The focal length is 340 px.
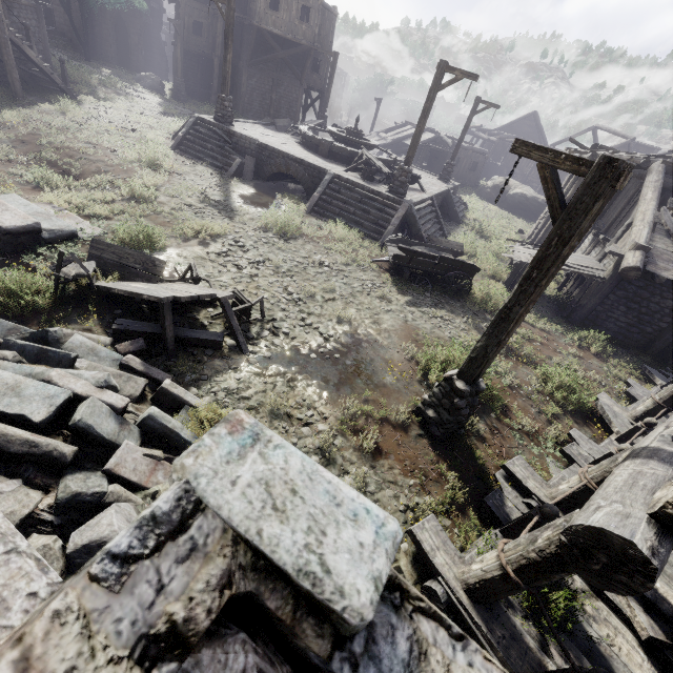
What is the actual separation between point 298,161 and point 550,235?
13602mm

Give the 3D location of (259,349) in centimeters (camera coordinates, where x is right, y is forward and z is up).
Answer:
(-159, 691, -27)

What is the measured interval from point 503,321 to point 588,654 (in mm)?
4138

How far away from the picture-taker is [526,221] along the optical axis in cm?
2831

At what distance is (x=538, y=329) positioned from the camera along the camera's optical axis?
37.7ft

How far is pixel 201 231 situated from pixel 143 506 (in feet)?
27.8

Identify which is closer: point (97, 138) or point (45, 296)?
point (45, 296)

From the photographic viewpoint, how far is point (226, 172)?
1585 cm

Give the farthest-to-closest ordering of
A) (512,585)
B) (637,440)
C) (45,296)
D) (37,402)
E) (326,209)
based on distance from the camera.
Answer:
1. (326,209)
2. (637,440)
3. (45,296)
4. (37,402)
5. (512,585)

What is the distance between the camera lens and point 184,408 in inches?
201

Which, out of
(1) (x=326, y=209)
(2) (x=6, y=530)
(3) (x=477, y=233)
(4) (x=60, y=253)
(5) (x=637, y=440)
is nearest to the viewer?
(2) (x=6, y=530)

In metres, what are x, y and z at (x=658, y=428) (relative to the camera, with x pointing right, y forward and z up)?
(4.03, 4.21, -1.15)

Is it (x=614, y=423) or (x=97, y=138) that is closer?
(x=614, y=423)

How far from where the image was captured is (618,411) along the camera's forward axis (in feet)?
26.3

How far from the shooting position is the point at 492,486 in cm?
568

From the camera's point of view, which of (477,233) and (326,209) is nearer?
(326,209)

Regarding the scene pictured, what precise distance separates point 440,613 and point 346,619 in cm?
27

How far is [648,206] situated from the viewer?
1233 cm

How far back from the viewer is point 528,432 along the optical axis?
7141mm

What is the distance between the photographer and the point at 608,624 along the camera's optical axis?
431 cm

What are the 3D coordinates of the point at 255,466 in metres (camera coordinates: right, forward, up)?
(-0.17, 0.72, -0.28)

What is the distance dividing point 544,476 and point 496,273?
1036cm

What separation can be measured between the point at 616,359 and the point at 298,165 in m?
14.6
